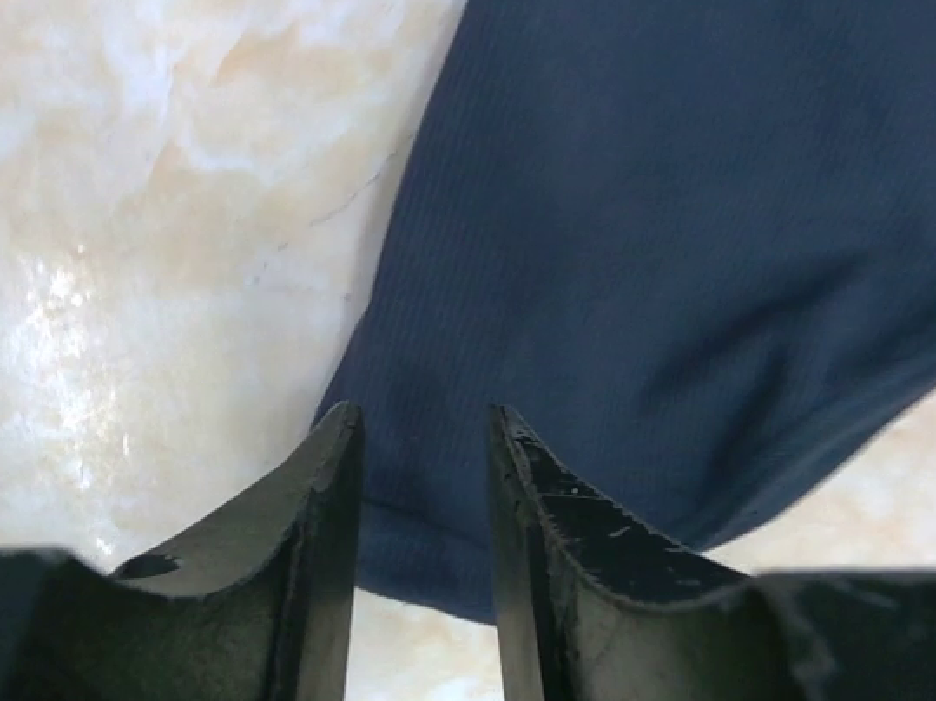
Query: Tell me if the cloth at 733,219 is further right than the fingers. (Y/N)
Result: Y
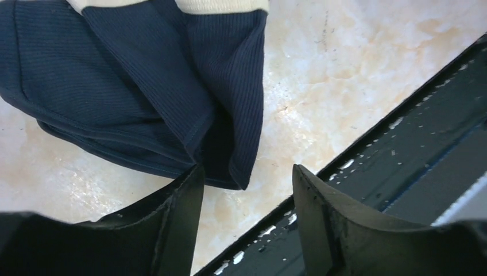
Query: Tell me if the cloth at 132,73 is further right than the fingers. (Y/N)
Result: N
